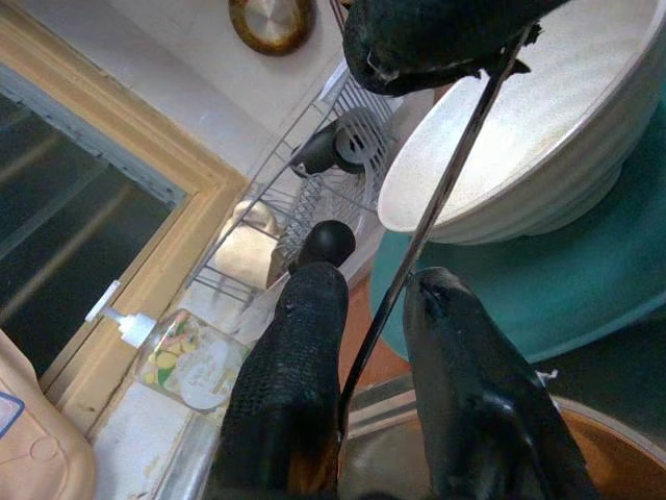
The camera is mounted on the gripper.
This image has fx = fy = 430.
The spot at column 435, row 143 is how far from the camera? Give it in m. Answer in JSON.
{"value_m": 0.293}
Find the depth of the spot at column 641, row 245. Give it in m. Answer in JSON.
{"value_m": 0.166}
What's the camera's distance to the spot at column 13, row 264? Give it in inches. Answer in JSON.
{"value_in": 20.5}
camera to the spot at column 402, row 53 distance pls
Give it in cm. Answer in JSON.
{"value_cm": 6.2}
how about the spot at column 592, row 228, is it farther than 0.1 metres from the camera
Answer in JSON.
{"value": true}
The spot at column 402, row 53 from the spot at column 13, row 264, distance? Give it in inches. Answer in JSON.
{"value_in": 24.5}
